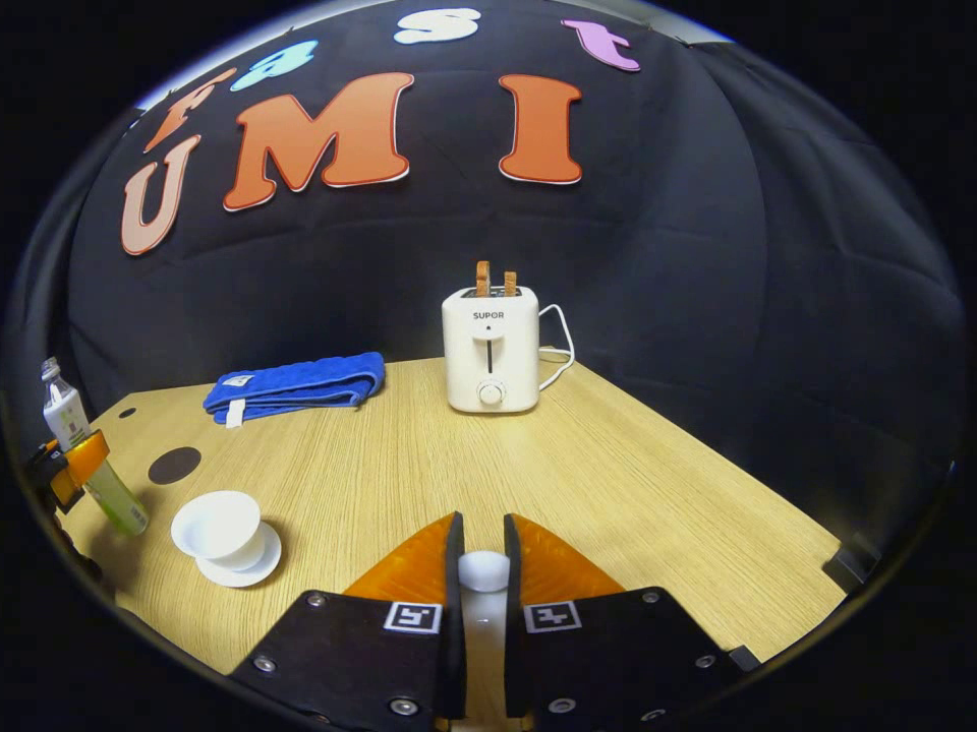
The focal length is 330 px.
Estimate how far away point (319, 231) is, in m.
0.52
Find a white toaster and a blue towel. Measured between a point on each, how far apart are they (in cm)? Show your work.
White toaster: at (492, 323), depth ≈ 40.7 cm
Blue towel: at (329, 382), depth ≈ 51.6 cm
Gap across the image ≈ 28.5 cm
Depth gap = 51.6 − 40.7 = 10.9 cm
Total distance = √(gap across the image² + depth gap²) = √(28.5² + 10.9²) = 30.5 cm
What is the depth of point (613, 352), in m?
0.79
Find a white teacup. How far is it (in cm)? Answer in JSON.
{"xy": [234, 547], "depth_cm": 13.9}
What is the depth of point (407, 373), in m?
0.63
